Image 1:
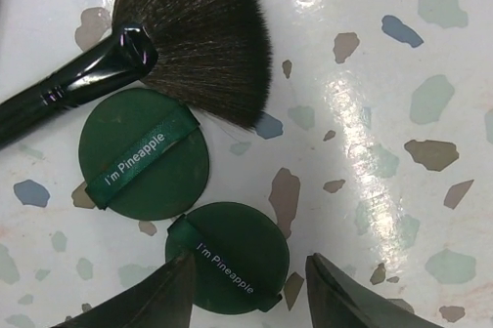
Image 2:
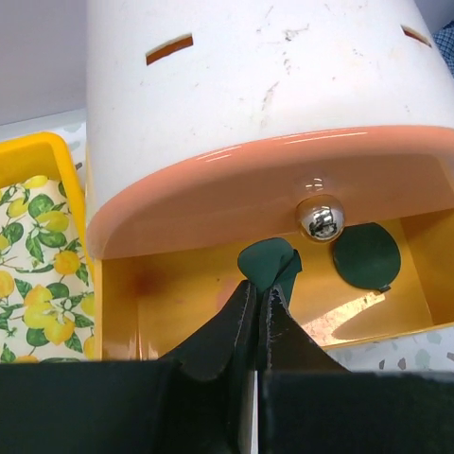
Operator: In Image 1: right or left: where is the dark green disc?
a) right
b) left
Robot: b) left
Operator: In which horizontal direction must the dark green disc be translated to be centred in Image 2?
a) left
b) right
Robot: a) left
